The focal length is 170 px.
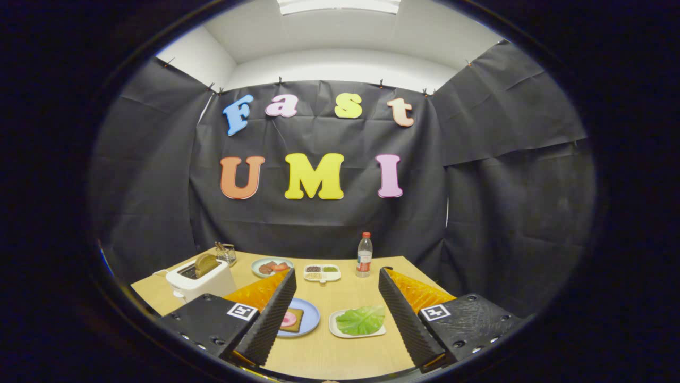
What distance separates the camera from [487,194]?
25.76 inches

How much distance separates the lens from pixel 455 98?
0.755 m

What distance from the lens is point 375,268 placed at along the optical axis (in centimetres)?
75.1

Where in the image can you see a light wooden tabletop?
(329,340)

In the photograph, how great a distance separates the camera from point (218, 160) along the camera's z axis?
904 millimetres

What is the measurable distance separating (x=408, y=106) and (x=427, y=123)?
0.669 ft

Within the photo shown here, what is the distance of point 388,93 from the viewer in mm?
1037

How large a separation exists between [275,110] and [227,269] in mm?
1110

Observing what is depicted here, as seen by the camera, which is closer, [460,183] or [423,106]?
[460,183]

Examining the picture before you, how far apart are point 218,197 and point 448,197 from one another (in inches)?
59.45

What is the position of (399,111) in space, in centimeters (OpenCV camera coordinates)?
(38.2, -67.5, 102.5)

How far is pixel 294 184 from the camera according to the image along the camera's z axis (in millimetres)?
1004

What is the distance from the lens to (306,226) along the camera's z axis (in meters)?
0.996

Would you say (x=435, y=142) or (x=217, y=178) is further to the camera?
(x=435, y=142)

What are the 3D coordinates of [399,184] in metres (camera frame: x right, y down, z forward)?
(0.346, -0.078, 1.041)

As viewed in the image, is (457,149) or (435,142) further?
(435,142)

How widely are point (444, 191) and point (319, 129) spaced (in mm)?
936

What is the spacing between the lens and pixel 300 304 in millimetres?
405
